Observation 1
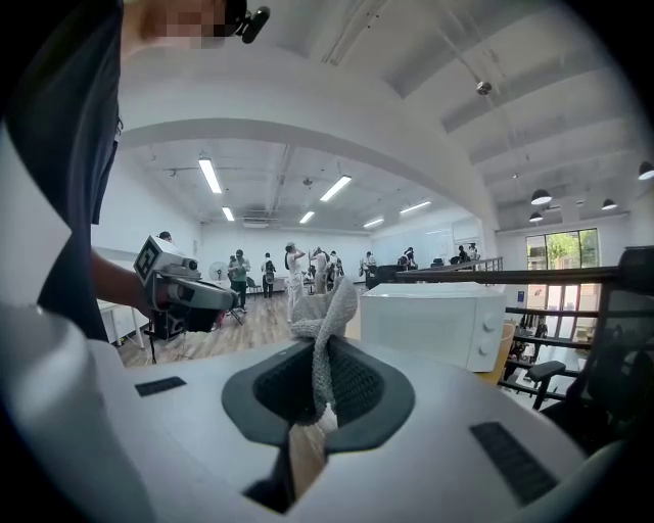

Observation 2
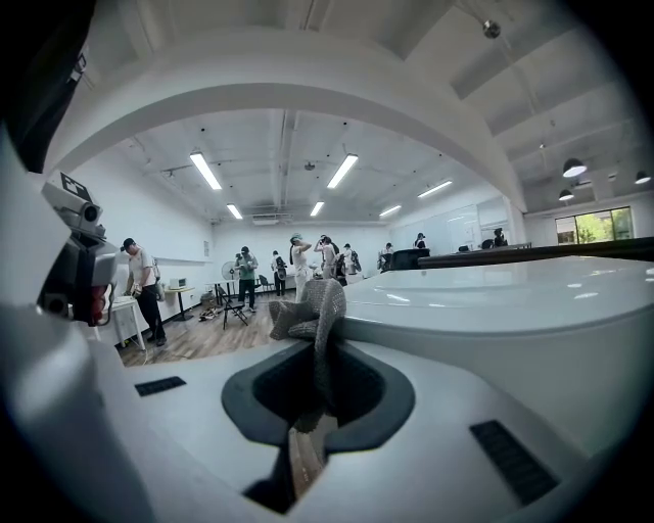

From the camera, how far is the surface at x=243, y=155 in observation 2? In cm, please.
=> Close to 269 cm.
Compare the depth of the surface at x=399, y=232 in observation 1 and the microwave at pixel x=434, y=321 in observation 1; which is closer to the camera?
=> Pretty sure it's the microwave at pixel x=434, y=321 in observation 1.
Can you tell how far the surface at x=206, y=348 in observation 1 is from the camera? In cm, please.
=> The depth is 173 cm.
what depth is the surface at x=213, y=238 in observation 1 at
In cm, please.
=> Around 530 cm.
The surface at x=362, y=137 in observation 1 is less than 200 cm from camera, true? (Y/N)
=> Y
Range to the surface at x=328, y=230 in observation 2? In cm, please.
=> Roughly 593 cm from the viewpoint.
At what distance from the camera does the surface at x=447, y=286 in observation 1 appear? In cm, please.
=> 49 cm.
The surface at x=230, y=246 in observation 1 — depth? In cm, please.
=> Estimated at 552 cm.
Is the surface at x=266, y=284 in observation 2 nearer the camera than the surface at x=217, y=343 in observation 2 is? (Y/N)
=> N
